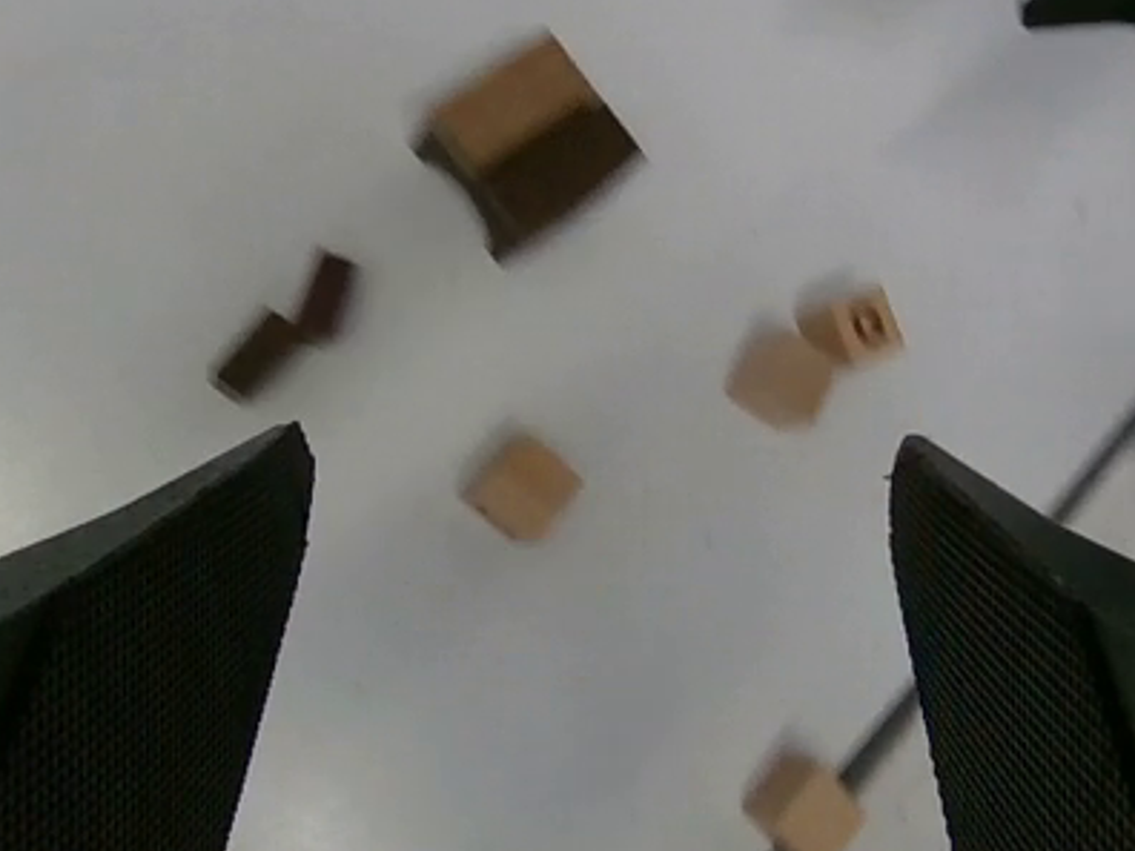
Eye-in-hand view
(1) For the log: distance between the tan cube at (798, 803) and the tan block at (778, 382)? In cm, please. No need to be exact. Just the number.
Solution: 16
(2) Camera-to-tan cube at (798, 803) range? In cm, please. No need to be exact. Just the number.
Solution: 42
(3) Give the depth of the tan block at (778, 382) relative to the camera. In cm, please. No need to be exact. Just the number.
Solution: 45
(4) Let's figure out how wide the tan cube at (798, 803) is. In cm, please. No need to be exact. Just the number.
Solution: 4
